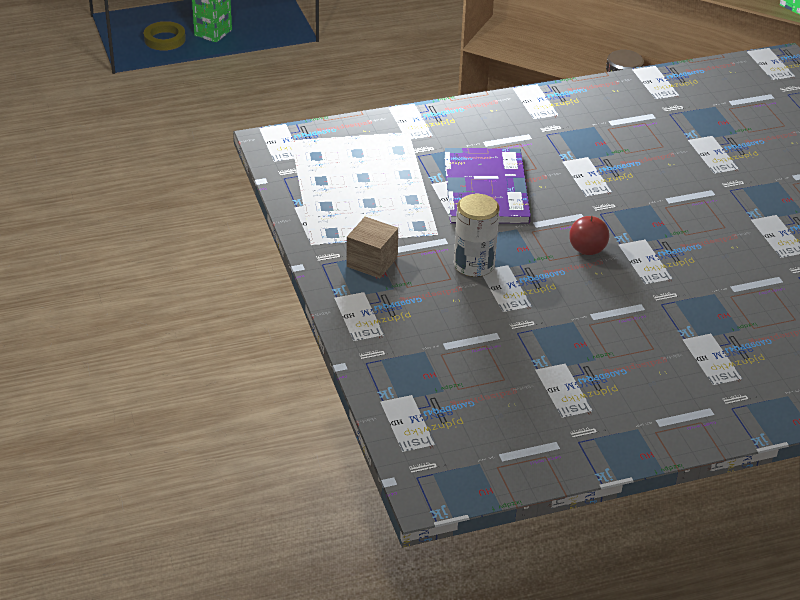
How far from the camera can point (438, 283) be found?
2.504m

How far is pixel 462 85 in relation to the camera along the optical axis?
3.844m

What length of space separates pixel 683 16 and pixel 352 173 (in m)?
1.265

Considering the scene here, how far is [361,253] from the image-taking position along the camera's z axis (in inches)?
98.30

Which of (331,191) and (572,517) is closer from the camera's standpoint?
(331,191)

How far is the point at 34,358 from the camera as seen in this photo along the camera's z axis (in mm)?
3338

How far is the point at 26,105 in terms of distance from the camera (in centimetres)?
405.7

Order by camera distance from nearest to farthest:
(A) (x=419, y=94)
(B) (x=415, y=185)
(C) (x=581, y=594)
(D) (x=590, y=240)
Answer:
(D) (x=590, y=240) < (B) (x=415, y=185) < (C) (x=581, y=594) < (A) (x=419, y=94)

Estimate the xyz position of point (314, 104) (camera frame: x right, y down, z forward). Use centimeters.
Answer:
(-22.1, -50.5, 409.4)

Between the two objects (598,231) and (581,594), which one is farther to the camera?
(581,594)

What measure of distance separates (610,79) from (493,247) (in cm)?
63.2

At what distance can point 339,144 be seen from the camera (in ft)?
9.141

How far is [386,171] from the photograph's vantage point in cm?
272.9

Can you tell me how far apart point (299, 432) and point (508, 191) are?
31.14 inches

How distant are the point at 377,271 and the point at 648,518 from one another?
876 millimetres

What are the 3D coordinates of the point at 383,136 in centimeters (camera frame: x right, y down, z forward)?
(-2.9, -29.0, 280.8)

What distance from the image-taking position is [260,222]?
3.712 metres
